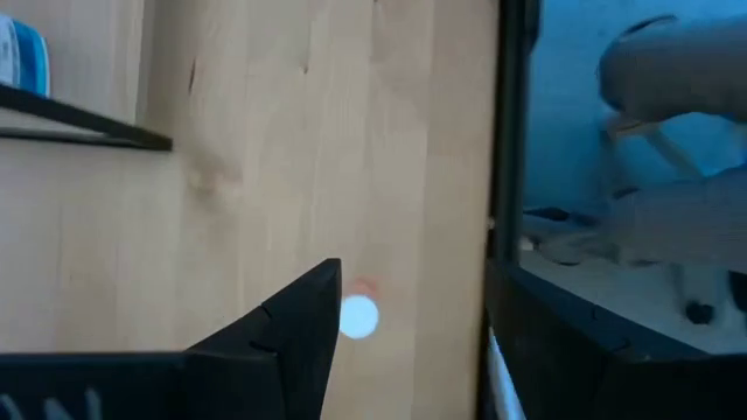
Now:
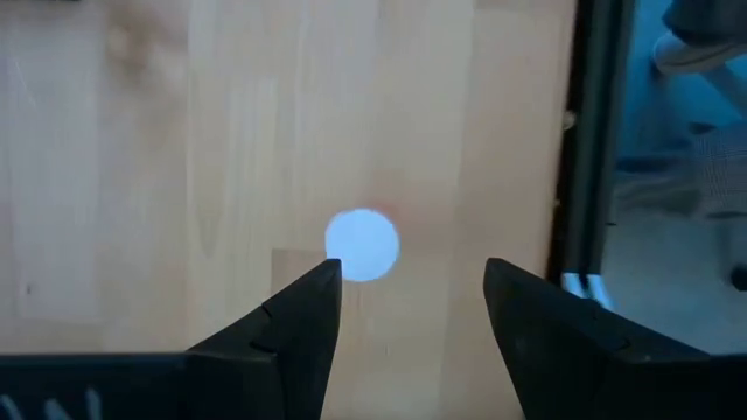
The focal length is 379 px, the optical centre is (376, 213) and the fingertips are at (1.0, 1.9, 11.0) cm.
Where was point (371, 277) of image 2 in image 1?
[361, 335]
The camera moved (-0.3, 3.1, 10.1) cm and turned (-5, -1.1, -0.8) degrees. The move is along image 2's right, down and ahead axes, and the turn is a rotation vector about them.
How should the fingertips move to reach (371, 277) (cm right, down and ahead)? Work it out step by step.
Match in image 1: (361, 335)
Lens distortion: small
Without the rotation = (361, 335) rotated by (5, 1.1, 0.8) degrees = (367, 299)
Shift in y = 299 − 277 = 22 px
Pixels from centre = 299 − 213 = 86 px
Depth = (focal length × move down − pixels from centre × move ahead) / shift = (379 × 3.1 − 86 × 10.1) / 22 = (1174.9 − 868.6) / 22 = 306.3 / 22 = 13.9 cm
Right of the camera = (x − centre x) × depth / focal length = (371 − 376) × 13.9 / 379 = -0.2 cm
Down from the camera = (y − centre y) × depth / focal length = (277 − 213) × 13.9 / 379 = 2.3 cm
From the fingertips = (right, down, depth) − fingertips = (-0.2, 2.3, 13.9) − (1.0, 1.9, 11.0) = (-1.2, 0.4, 2.9) cm
Between the fingers? no
